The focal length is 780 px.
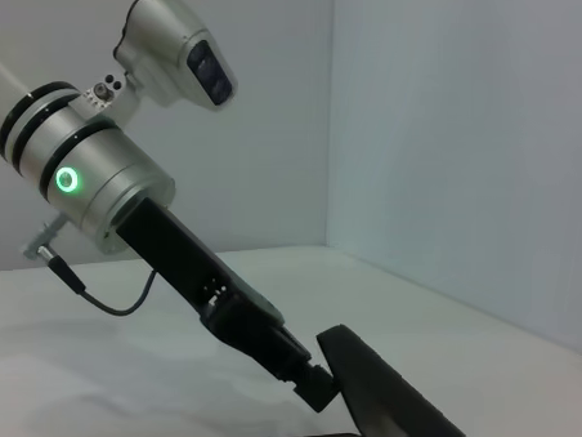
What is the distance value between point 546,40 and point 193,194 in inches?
17.04

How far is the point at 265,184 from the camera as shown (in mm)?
948

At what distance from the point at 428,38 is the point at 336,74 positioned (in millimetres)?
171

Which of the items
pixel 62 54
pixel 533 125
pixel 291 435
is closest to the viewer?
pixel 291 435

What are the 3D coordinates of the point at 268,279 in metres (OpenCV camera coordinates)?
(-0.024, 0.064, 0.821)

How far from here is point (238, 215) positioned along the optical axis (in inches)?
37.11

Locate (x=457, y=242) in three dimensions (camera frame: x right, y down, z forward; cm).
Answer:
(16.1, 2.4, 76.0)

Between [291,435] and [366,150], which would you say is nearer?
[291,435]

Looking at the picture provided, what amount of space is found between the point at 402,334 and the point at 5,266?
17.62 inches

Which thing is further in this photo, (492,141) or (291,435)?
(492,141)

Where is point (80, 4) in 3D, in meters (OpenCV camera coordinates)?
(-0.217, -0.220, 0.813)

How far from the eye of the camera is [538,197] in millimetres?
662

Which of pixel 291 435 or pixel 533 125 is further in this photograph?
pixel 533 125

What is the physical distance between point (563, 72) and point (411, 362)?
0.256 meters

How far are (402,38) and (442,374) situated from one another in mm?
374

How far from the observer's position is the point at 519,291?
2.272ft

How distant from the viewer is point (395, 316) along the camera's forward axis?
2.355 ft

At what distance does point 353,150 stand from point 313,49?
0.132 meters

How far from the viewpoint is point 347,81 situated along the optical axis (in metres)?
0.907

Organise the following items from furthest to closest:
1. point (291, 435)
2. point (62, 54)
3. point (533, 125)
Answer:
point (62, 54), point (533, 125), point (291, 435)

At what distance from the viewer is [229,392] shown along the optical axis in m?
0.535

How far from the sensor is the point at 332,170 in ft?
3.127

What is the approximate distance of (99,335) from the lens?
63.3 cm
